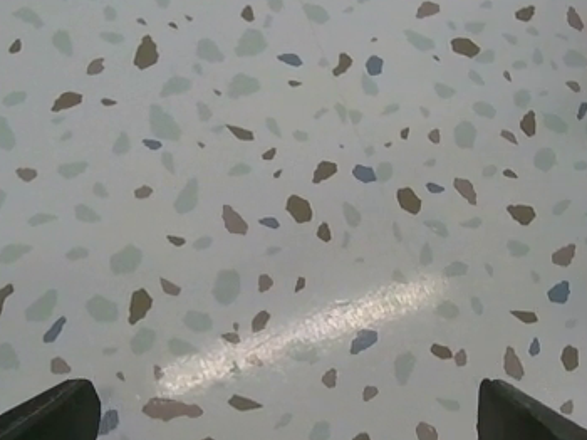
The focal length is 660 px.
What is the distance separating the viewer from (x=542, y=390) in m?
0.38

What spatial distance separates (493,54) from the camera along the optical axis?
1.538ft

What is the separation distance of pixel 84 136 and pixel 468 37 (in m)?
0.27

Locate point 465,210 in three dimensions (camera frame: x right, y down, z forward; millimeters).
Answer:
(110, -5, 418)

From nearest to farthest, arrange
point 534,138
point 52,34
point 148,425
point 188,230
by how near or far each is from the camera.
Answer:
point 148,425
point 188,230
point 52,34
point 534,138

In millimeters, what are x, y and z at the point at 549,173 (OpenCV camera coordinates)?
(173, -31, 439)

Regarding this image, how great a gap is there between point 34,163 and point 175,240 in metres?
0.09

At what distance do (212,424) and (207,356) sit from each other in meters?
0.04

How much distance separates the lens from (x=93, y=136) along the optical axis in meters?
0.40

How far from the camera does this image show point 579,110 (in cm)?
46.3

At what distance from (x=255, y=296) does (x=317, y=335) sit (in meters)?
0.04

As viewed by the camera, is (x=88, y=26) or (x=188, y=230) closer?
(x=188, y=230)

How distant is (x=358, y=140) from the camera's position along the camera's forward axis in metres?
0.42

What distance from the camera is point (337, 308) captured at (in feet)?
1.25

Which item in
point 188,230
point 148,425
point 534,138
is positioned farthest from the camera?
point 534,138

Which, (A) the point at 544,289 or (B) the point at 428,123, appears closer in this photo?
(A) the point at 544,289

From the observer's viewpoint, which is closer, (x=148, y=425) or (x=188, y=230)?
(x=148, y=425)

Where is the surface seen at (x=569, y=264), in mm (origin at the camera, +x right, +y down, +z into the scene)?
(179, 29, 415)

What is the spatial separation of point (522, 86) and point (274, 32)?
17.7cm

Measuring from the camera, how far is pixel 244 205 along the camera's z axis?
39.6cm

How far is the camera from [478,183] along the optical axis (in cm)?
42.7

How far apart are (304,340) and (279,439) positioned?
0.06 metres

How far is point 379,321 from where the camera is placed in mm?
381
